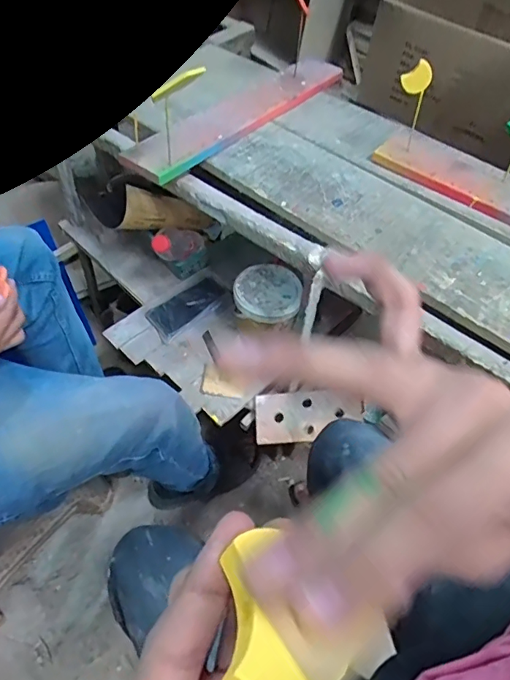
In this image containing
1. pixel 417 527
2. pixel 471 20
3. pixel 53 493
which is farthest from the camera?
pixel 471 20

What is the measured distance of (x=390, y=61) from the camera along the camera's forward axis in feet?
4.696

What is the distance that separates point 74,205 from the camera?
1112 mm

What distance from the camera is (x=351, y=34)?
1775 mm

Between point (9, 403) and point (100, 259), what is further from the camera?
point (100, 259)

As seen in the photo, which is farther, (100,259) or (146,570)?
(100,259)

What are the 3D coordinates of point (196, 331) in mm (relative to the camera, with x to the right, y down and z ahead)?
(-118, -17, 995)

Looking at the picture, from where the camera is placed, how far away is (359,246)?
27.41 inches

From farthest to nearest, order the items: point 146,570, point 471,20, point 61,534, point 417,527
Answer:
point 471,20
point 61,534
point 146,570
point 417,527

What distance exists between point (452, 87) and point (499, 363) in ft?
3.456

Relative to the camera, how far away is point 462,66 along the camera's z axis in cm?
127.6

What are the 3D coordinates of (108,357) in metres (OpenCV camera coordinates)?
(-0.383, 0.045, 1.277)

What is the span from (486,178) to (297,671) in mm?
838

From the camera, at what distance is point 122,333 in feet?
3.224

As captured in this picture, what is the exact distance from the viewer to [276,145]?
845 mm

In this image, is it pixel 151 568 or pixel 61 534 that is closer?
pixel 151 568

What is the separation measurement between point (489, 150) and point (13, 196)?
1.436 metres

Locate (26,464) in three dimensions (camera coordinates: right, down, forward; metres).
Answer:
(-0.260, 0.142, 0.557)

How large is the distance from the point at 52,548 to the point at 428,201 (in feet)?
3.286

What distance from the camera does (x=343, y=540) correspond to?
0.133 meters

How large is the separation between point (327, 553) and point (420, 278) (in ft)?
1.972

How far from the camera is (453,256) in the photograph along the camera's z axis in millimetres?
696

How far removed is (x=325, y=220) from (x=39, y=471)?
1.677 ft
